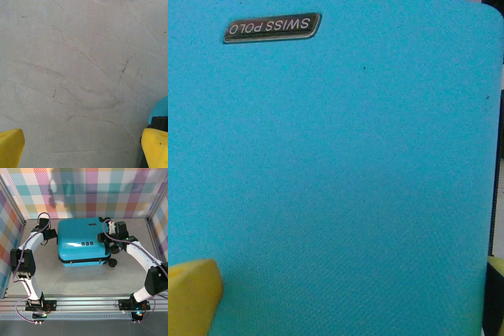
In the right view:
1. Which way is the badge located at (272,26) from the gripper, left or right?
left
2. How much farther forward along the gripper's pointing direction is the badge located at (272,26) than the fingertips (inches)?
approx. 2.8 inches
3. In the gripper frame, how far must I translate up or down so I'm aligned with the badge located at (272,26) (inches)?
3.0 inches up
